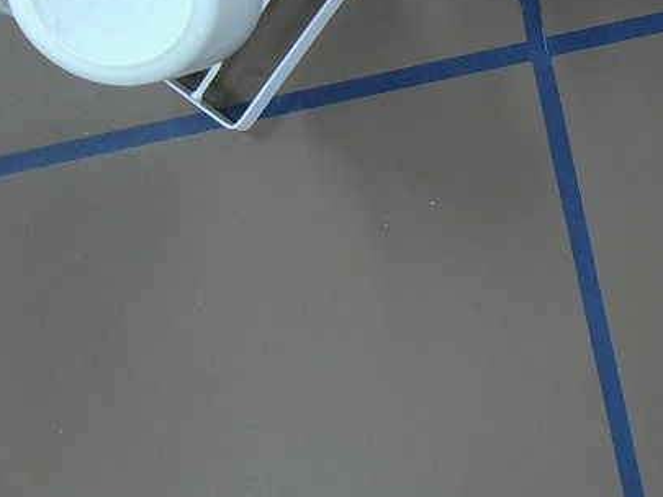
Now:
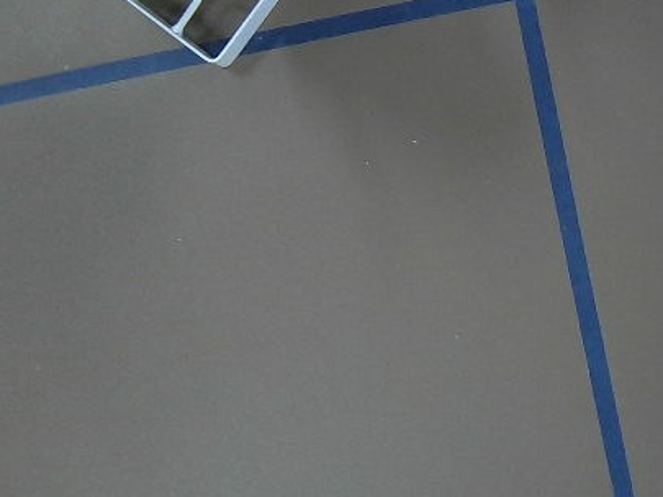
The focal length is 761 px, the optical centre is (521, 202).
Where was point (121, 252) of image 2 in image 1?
[143, 316]
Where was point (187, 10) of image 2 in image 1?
[206, 77]
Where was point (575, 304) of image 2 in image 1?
[596, 364]
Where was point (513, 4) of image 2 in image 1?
[530, 64]
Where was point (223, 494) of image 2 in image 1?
out of view
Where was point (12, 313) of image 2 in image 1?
[34, 378]
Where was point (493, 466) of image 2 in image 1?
out of view
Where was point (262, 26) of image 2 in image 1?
[280, 90]
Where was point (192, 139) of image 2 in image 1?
[211, 203]
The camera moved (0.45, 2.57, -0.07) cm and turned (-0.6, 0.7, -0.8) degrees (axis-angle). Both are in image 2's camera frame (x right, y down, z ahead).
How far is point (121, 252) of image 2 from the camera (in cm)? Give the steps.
In image 1: (143, 316)
Lens distortion: small
With the camera's turn undone = (143, 316) rotated by (0.6, -0.7, 0.8) degrees = (130, 303)
Disparity in y = 303 - 252 = 51 px
Pixels from centre = 303 - 202 = 101 px
Depth = (focal length · move down - pixels from centre · move ahead) / disparity = (761 · 2.57 - 101 · (-0.07)) / 51 = (1955.77 - (-7.07)) / 51 = 1962.84 / 51 = 38.5 cm
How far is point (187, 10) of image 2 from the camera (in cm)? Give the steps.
In image 1: (206, 77)
Lens distortion: small
With the camera's turn undone = (206, 77) rotated by (0.6, -0.7, 0.8) degrees = (196, 64)
Disparity in y = 64 - 10 = 54 px
Pixels from centre = 64 - 202 = -138 px
Depth = (focal length · move down - pixels from centre · move ahead) / disparity = (761 · 2.57 - (-138) · (-0.07)) / 54 = (1955.77 - 9.66) / 54 = 1946.11 / 54 = 36.0 cm
